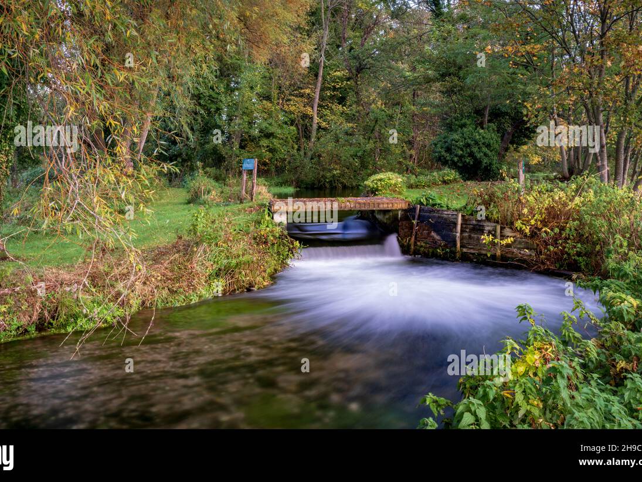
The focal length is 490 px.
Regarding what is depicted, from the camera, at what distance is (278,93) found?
35.9 metres

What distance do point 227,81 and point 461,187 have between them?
52.2 ft

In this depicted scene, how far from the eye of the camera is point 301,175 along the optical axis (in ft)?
107

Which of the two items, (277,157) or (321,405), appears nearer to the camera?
(321,405)

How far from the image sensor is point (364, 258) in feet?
49.0

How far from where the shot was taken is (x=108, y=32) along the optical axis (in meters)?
6.49

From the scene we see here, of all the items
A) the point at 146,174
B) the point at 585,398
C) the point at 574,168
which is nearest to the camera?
the point at 585,398

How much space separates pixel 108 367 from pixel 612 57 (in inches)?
578

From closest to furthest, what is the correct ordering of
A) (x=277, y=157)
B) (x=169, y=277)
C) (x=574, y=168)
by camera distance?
1. (x=169, y=277)
2. (x=574, y=168)
3. (x=277, y=157)

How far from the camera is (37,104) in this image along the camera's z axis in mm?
7857

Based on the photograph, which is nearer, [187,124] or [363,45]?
[187,124]

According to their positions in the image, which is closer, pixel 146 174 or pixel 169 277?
pixel 146 174

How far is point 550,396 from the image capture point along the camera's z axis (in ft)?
14.1

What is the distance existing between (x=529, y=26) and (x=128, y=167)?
1965 cm

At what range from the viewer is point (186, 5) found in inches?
377

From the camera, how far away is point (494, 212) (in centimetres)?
1329

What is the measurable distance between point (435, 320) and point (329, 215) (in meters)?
8.70

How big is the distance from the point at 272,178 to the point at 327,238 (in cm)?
1845

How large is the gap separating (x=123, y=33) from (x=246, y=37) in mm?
13595

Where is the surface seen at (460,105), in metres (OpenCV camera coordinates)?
(7.74, -7.49, 27.46)

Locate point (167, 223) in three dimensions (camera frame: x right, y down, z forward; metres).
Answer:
(-4.60, -0.53, 14.52)

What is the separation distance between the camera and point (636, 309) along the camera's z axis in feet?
21.1

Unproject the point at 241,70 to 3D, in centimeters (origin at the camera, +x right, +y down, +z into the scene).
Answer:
(-472, -1005, 2881)
